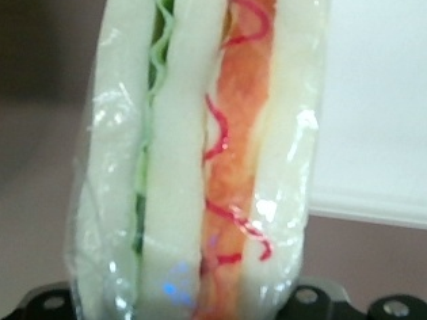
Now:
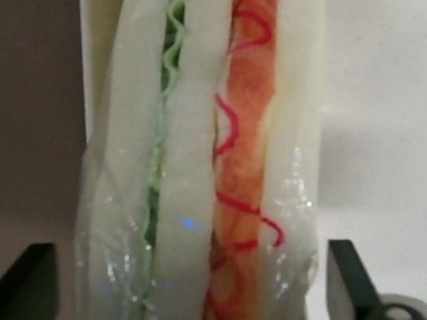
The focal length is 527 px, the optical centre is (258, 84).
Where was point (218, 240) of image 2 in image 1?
moved
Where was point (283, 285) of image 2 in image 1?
moved
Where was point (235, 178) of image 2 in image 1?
moved
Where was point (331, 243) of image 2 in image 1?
on the gripper
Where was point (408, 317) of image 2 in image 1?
on the gripper
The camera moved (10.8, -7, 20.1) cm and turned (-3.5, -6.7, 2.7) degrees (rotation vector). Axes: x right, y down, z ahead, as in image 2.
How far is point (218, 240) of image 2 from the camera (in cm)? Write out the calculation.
Match in image 1: it moved, so can't triangulate
Estimated depth ≈ 11.7 cm
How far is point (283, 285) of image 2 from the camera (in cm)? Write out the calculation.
Match in image 1: it moved, so can't triangulate
Estimated depth ≈ 11.9 cm
